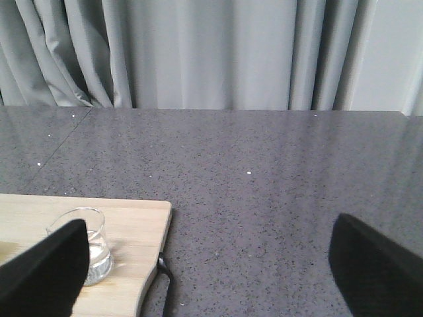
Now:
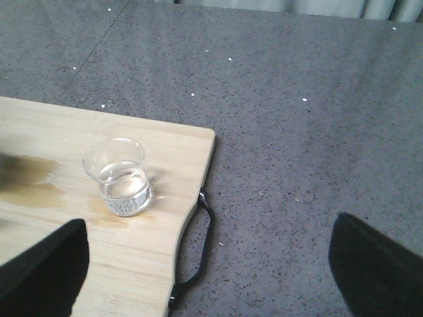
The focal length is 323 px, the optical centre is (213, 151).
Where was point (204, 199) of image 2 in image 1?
[163, 263]
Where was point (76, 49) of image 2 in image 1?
[41, 148]
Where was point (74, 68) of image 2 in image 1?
[38, 164]
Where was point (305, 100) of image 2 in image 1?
[249, 173]
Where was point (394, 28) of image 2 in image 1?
[315, 115]
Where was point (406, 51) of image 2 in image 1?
[326, 131]
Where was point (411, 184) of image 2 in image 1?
hidden
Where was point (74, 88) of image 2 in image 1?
[38, 180]
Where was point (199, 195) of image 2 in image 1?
[159, 259]
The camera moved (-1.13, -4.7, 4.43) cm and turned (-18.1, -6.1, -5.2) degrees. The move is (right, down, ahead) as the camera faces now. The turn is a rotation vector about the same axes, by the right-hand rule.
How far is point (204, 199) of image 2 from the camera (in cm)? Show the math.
Same point in image 1: (163, 263)
Lens distortion: small
Corrected for the turn = (163, 263) rotated by (18.1, 6.1, 5.2) degrees = (195, 153)
Parallax in y = 153 − 199 = -46 px
Pixels from centre = 153 − 151 = 2 px
Depth = (focal length × move down − pixels from centre × move ahead) / parallax = (323 × (-4.7) − 2 × 4.43) / (-46) = (-1518.1 − 8.86) / (-46) = -1526.96 / (-46) = 33.2 cm
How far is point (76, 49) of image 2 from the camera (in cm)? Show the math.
Same point in image 1: (41, 148)
Lens distortion: small
Corrected for the turn = (41, 148) rotated by (18.1, 6.1, 5.2) degrees = (80, 30)
Parallax in y = 30 − 49 = -19 px
Pixels from centre = 30 − 151 = -121 px
Depth = (focal length × move down − pixels from centre × move ahead) / parallax = (323 × (-4.7) − (-121) × 4.43) / (-19) = (-1518.1 − (-536.03)) / (-19) = -982.07 / (-19) = 51.7 cm
